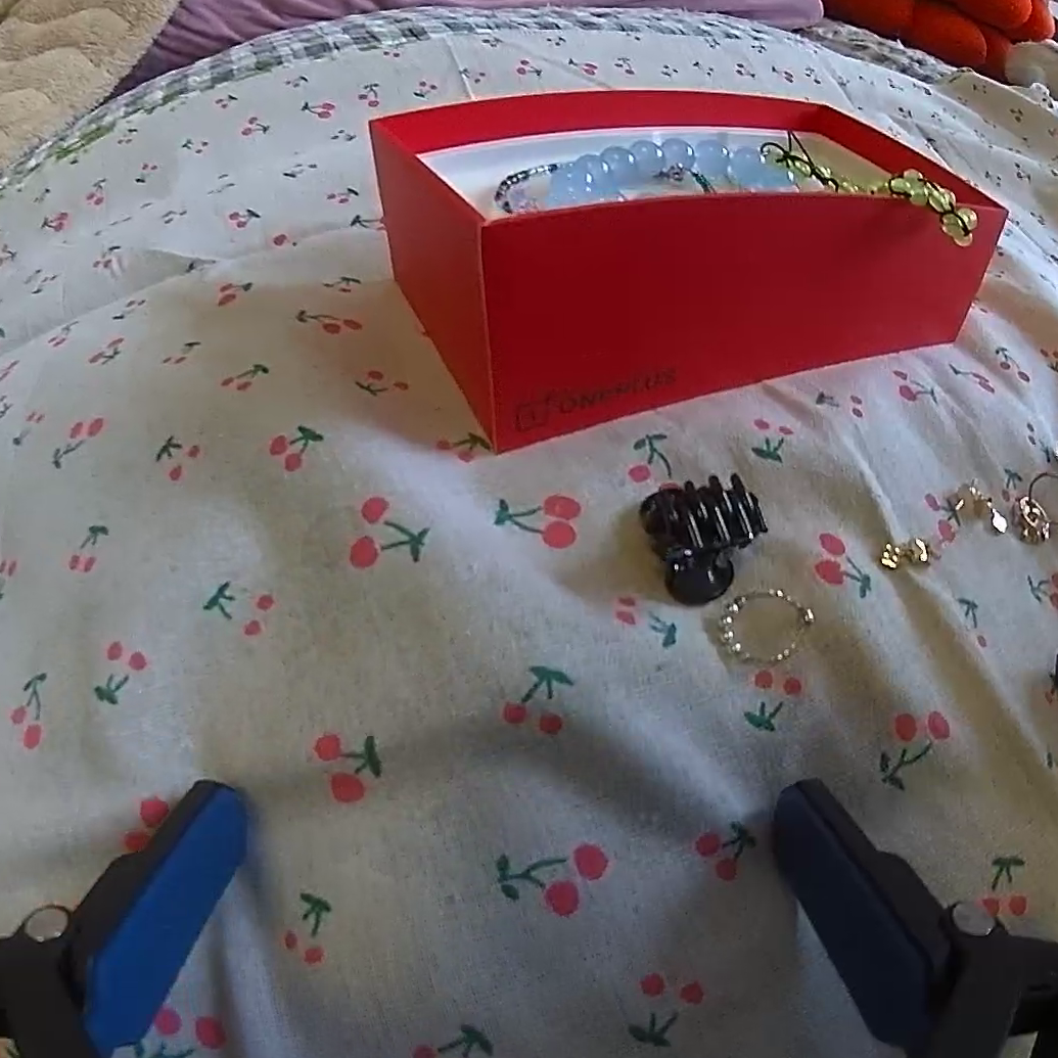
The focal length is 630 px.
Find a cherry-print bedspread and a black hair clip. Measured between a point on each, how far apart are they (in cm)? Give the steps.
Cherry-print bedspread: pixel (152, 500), depth ≈ 13.0 cm
Black hair clip: pixel (697, 527), depth ≈ 11.5 cm
Offset across the image ≈ 11.9 cm
Depth offset = 13.0 - 11.5 = 1.5 cm
Straight-line distance = √(offset across the image² + depth offset²) = √(11.9² + 1.5²) = 12.0 cm
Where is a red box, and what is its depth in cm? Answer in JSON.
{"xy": [567, 320], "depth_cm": 11.4}
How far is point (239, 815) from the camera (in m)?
0.10
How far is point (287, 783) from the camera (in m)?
0.10
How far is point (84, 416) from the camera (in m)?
0.15
